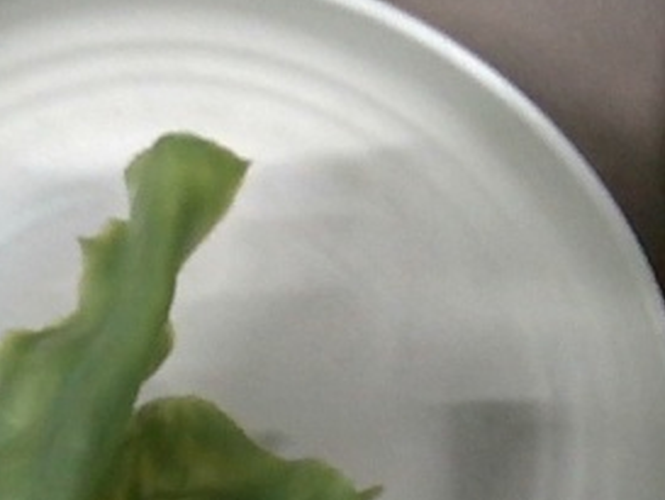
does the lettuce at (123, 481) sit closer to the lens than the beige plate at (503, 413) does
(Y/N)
Y
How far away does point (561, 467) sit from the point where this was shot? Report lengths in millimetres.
about 190 mm
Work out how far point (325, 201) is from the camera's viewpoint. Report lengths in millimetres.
about 183 mm
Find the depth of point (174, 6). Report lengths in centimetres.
about 16.4 cm
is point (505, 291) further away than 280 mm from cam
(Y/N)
N
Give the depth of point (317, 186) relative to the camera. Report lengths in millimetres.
about 183 mm
